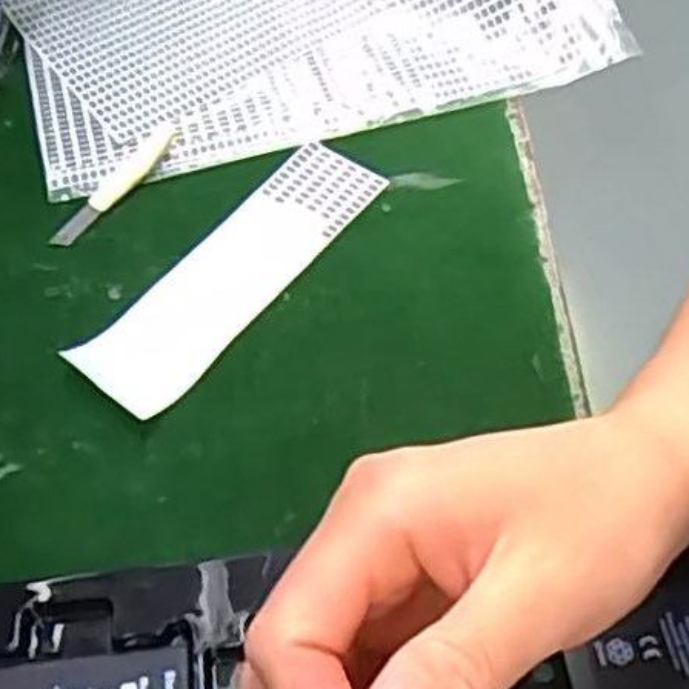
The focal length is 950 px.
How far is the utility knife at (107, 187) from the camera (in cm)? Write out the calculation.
Edge pixels: (52, 246), (175, 130)
True size across the view ≈ 8.8 cm
Size in the image = √((175 − 52)² + (246 − 130)²) = 169 px
Depth = focal length × true size ÷ size in the image = 950 × 8.8 ÷ 169 = 49.5 cm
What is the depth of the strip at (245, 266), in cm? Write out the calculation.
Edge pixels: (102, 394), (363, 166)
True size across the view ≈ 16.9 cm
Size in the image = √((363 − 102)² + (394 − 166)²) = 347 px
Depth = focal length × true size ÷ size in the image = 950 × 16.9 ÷ 347 = 46.3 cm
